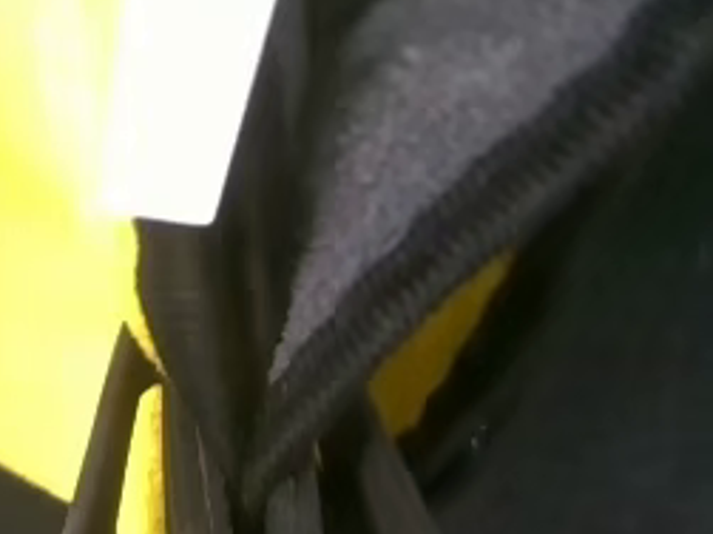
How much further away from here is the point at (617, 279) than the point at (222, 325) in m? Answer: approximately 0.096 metres
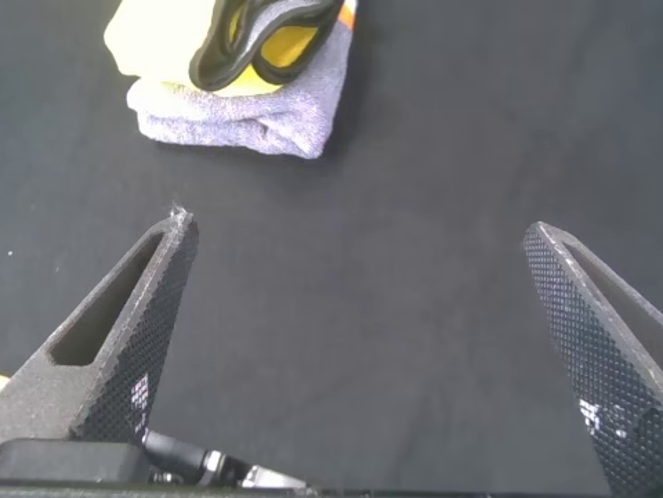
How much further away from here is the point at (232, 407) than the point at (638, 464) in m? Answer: approximately 0.260 metres
